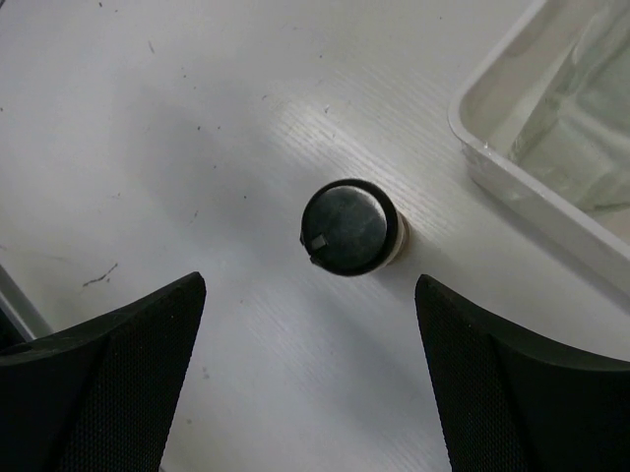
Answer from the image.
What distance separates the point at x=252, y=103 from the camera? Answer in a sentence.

The camera sees the point at x=252, y=103 at a depth of 288 mm.

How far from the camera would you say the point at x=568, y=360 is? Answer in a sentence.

The distance from the camera to the point at x=568, y=360 comes out to 68 mm.

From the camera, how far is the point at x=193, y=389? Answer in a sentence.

Measured from the camera, the point at x=193, y=389 is 292 mm away.

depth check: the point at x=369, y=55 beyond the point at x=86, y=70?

no

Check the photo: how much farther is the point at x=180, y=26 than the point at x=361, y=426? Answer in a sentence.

Behind the point at x=361, y=426, at a greater camera distance, sits the point at x=180, y=26, by 54 mm.

